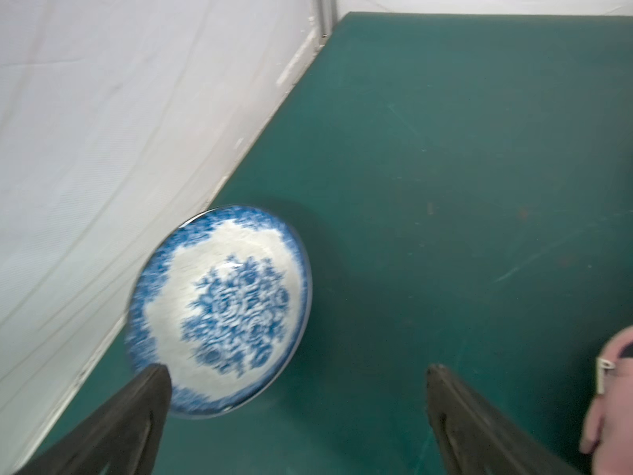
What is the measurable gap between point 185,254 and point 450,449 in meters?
0.181

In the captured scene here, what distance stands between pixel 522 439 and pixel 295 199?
0.679ft

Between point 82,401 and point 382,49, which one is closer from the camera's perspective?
point 82,401

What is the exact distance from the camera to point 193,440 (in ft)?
0.556

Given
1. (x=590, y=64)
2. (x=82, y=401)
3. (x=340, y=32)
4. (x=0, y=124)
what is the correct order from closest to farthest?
(x=0, y=124), (x=82, y=401), (x=590, y=64), (x=340, y=32)

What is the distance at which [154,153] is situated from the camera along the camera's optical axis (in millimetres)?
248

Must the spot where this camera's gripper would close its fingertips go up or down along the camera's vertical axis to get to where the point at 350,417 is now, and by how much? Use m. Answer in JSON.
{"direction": "down", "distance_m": 0.053}

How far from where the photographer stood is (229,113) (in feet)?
1.049

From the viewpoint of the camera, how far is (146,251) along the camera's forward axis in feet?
0.873

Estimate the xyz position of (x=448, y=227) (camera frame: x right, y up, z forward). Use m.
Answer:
(0.100, 0.008, 0.212)

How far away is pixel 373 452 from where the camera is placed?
15.6 cm

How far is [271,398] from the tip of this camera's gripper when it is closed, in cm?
9.6

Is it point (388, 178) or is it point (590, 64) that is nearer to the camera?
point (388, 178)

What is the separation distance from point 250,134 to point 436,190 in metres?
0.251

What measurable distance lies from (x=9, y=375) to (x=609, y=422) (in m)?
0.380

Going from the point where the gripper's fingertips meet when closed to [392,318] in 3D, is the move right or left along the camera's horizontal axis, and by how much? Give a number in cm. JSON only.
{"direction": "right", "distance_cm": 5.8}

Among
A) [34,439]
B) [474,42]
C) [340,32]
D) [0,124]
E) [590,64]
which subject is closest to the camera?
[0,124]

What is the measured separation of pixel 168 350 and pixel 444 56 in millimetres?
382

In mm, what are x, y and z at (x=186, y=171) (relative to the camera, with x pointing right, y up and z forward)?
(-147, 70, 288)

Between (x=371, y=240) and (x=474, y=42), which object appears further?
(x=474, y=42)

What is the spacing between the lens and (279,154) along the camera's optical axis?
0.278m

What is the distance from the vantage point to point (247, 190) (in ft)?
0.859

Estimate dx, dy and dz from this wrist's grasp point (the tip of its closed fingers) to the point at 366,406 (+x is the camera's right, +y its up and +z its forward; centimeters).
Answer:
(3.7, -4.7, 7.0)

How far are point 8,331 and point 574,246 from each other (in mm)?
408

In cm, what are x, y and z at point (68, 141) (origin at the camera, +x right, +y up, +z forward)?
(-18.8, 6.8, 18.5)

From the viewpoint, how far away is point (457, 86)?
0.282m

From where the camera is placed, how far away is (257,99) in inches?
13.95
